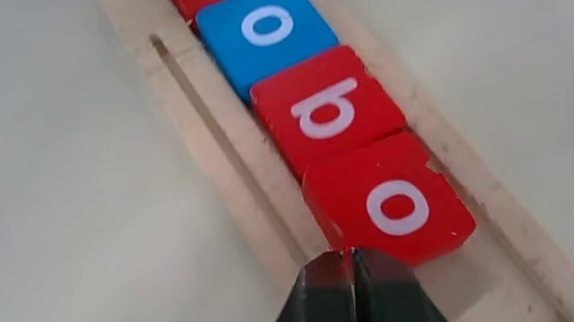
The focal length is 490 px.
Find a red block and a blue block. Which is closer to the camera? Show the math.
Red block: at (378, 195), depth ≈ 11.4 cm
Blue block: at (266, 28), depth ≈ 13.9 cm
Comparison: 11.4 < 13.9
Closer to the camera: red block
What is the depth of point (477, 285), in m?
0.116
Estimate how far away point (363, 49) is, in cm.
14.4
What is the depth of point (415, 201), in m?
0.112
